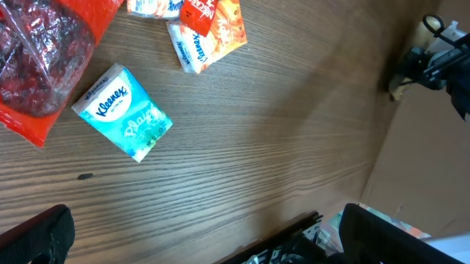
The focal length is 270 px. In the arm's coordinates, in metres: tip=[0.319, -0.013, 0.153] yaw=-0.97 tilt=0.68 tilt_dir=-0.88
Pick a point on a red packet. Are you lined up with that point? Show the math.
Red packet: at (198, 11)
Spot straight below the gripper: (84, 108)
Error right in the picture ≈ 0.101 m
Error up in the picture ≈ 0.068 m
Picture right, in the arm's axes = (cos(yaw), sin(yaw)) = (cos(-0.97), sin(-0.97)) = (0.565, -0.825)
Picture up, in the arm's axes = (-sin(yaw), cos(yaw)) = (0.825, 0.565)
Move = error right · picture right + error up · picture up = 0.101 · (0.565, -0.825) + 0.068 · (0.825, 0.565) = (0.113, -0.045) m
Target = tip + move = (0.319, -0.013) + (0.113, -0.045) = (0.432, -0.058) m
Length of the move = √(0.113² + (-0.045)²) = 0.122 m
Lined up (within 0.02 m)? 0.122 ≥ 0.02, so no
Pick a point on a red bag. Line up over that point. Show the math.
Red bag: at (26, 21)
Spot straight below the gripper: (84, 108)
Error right in the picture ≈ -0.027 m
Error up in the picture ≈ 0.062 m
Picture right, in the arm's axes = (cos(yaw), sin(yaw)) = (cos(-0.97), sin(-0.97)) = (0.565, -0.825)
Picture up, in the arm's axes = (-sin(yaw), cos(yaw)) = (0.825, 0.565)
Move = error right · picture right + error up · picture up = -0.027 · (0.565, -0.825) + 0.062 · (0.825, 0.565) = (0.036, 0.057) m
Target = tip + move = (0.319, -0.013) + (0.036, 0.057) = (0.355, 0.044) m
Length of the move = √(0.036² + 0.057²) = 0.067 m
Lined up before the move (within 0.02 m)? 0.067 ≥ 0.02, so no
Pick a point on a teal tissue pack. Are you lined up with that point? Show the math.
Teal tissue pack: at (116, 107)
Spot straight below the gripper: (84, 108)
Error right in the picture ≈ 0.022 m
Error up in the picture ≈ -0.002 m
Picture right, in the arm's axes = (cos(yaw), sin(yaw)) = (cos(-0.97), sin(-0.97)) = (0.565, -0.825)
Picture up, in the arm's axes = (-sin(yaw), cos(yaw)) = (0.825, 0.565)
Move = error right · picture right + error up · picture up = 0.022 · (0.565, -0.825) + (-0.002) · (0.825, 0.565) = (0.011, -0.019) m
Target = tip + move = (0.319, -0.013) + (0.011, -0.019) = (0.330, -0.032) m
Length of the move = √(0.011² + (-0.019)²) = 0.022 m
Lined up (within 0.02 m)? 0.022 ≥ 0.02, so no
